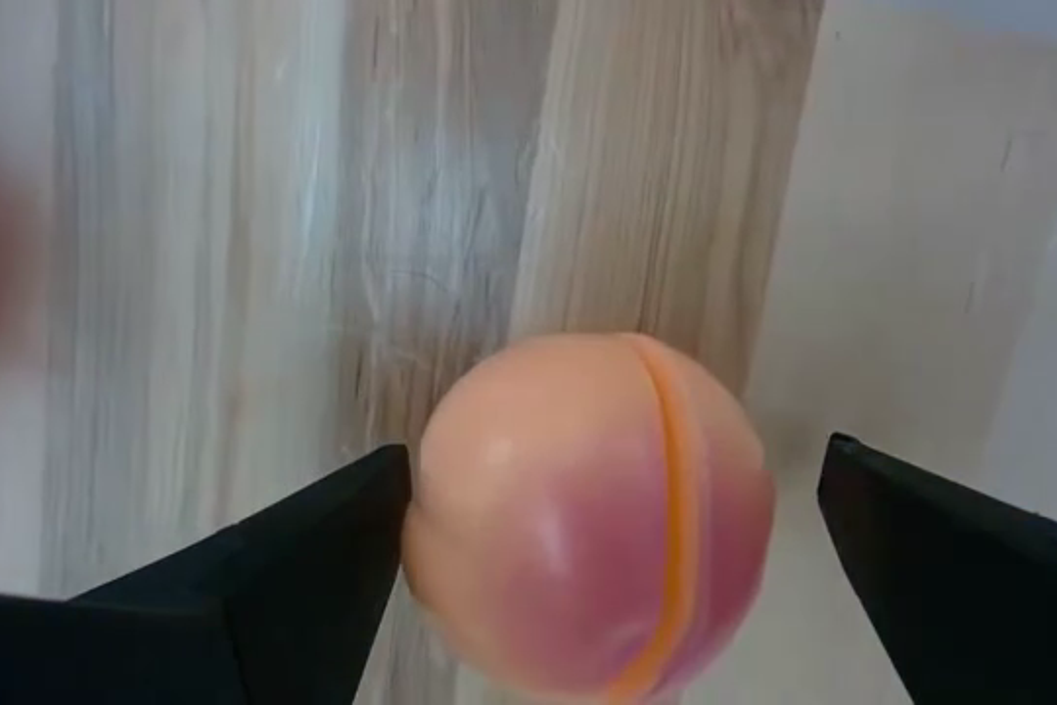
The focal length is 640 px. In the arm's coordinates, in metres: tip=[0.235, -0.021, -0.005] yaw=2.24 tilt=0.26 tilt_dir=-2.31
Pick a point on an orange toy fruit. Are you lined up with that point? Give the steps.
Orange toy fruit: pixel (588, 531)
Going straight down, the gripper lands at: (610, 469)
Error right in the image ≈ -0.004 m
Error up in the image ≈ 0.001 m
Image right, in the arm's axes = (cos(yaw), sin(yaw)) = (cos(2.24), sin(2.24)) = (-0.620, 0.784)
Image up, in the arm's axes = (-sin(yaw), cos(yaw)) = (-0.784, -0.620)
Move = error right · image right + error up · image up = -0.004 · (-0.620, 0.784) + 0.001 · (-0.784, -0.620) = (0.002, -0.004) m
Target = tip + move = (0.235, -0.021) + (0.002, -0.004) = (0.237, -0.025) m
Distance to move = √(0.002² + (-0.004)²) = 0.004 m
Lined up (within 0.02 m)? 0.004 < 0.02, so yes
